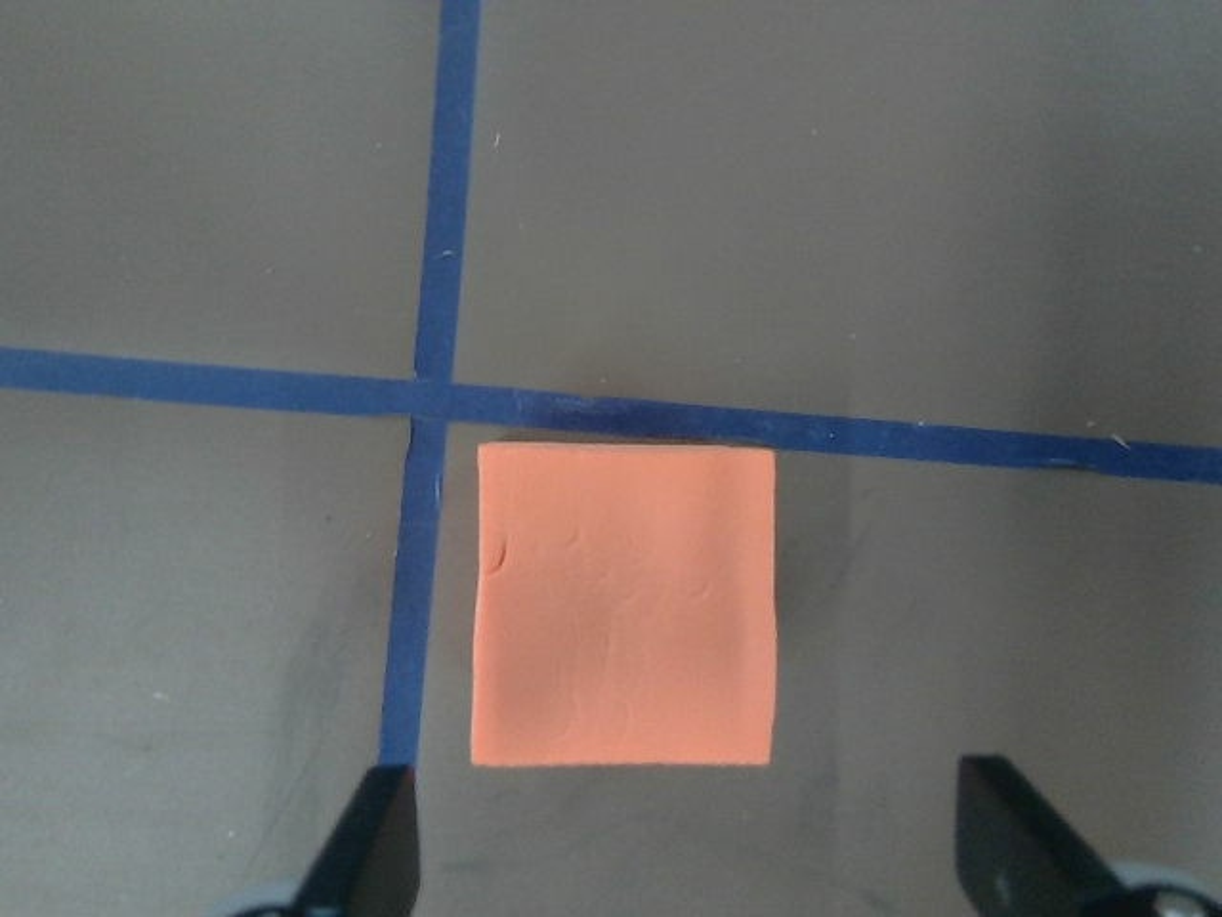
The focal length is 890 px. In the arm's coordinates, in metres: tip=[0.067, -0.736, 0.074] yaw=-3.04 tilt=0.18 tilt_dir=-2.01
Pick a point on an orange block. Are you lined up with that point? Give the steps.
Orange block: pixel (625, 604)
Going straight down, the gripper lands at: (673, 766)
Gap right in the picture ~ -0.009 m
Gap up in the picture ~ 0.031 m
Picture right, in the arm's axes = (cos(yaw), sin(yaw)) = (cos(-3.04), sin(-3.04)) = (-0.995, -0.101)
Picture up, in the arm's axes = (-sin(yaw), cos(yaw)) = (0.101, -0.995)
Move = gap right * picture right + gap up * picture up = -0.009 * (-0.995, -0.101) + 0.031 * (0.101, -0.995) = (0.012, -0.030) m
New position = tip + move = (0.067, -0.736) + (0.012, -0.030) = (0.079, -0.766) m
Length of the move = sqrt(0.012**2 + (-0.030)**2) = 0.032 m
Lined up (within 0.02 m)? 0.032 >= 0.02, so no
